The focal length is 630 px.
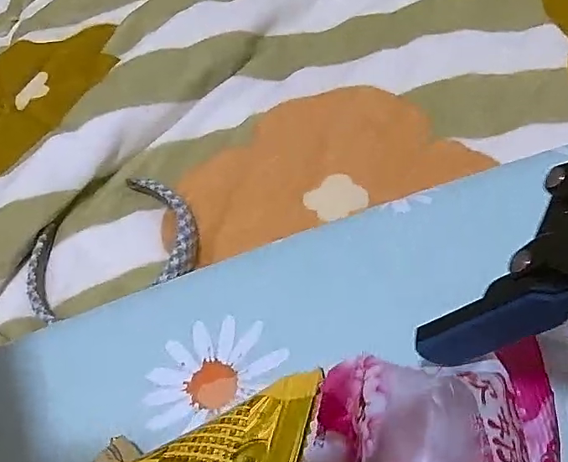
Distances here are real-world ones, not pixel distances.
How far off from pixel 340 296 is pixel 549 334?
3.05 inches

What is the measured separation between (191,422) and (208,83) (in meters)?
0.430

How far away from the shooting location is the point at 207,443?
0.411 feet

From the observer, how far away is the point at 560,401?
190 millimetres

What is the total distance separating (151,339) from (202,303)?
2.4 centimetres

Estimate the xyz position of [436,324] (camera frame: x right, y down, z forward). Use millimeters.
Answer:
(48, 27, 190)

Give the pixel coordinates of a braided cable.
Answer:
(178, 232)

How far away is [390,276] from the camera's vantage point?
229mm

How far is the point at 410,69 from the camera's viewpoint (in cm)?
56.5

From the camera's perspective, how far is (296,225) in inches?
18.52

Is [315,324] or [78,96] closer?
[315,324]

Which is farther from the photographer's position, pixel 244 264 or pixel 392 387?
pixel 244 264

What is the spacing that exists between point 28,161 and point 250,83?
0.720 ft

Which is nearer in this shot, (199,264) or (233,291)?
(233,291)

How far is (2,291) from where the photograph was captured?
50.0 centimetres

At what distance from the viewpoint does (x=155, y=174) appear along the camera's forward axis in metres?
0.535

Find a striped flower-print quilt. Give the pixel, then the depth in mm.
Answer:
[238, 39], 608 mm

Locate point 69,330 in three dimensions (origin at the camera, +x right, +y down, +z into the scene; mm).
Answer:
(-85, 39, 237)

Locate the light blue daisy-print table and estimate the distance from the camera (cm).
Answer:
[322,307], 22.5 cm

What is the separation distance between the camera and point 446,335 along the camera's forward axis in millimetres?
186
